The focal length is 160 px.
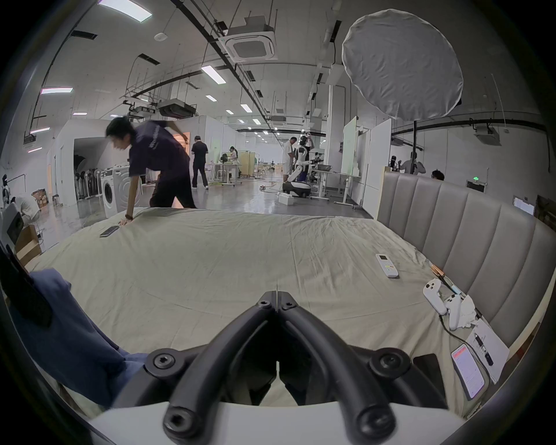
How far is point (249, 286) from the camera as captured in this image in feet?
1.348

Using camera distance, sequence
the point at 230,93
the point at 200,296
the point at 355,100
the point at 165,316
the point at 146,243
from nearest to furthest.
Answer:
the point at 165,316 < the point at 200,296 < the point at 146,243 < the point at 355,100 < the point at 230,93

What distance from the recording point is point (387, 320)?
29.3 centimetres

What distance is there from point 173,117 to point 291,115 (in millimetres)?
5385

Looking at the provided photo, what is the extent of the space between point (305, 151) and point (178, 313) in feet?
13.183

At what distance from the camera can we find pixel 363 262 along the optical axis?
53.2cm

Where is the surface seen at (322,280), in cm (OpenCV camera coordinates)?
(13.0, 16.8, 45.0)

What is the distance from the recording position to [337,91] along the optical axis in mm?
4514

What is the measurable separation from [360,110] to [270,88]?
4.021 m

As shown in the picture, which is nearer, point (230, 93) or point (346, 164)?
point (346, 164)

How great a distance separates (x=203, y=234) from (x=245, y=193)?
3.713 m

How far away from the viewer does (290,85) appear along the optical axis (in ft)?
17.632

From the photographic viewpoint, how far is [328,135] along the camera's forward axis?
510.7 centimetres

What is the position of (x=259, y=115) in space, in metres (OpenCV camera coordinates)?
(-0.848, -4.888, 6.480)

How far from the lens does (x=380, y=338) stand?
25.1 cm

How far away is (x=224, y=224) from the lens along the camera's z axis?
0.811 metres

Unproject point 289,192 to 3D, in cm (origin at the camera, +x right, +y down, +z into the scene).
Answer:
(27.8, -75.1, 400.1)

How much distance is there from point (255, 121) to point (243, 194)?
4540 millimetres

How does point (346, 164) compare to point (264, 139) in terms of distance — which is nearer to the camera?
point (346, 164)

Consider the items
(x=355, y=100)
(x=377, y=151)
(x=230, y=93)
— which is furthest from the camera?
(x=230, y=93)

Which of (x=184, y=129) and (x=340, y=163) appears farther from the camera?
(x=184, y=129)

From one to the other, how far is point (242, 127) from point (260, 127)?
828mm

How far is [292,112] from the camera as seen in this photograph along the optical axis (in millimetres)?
6475
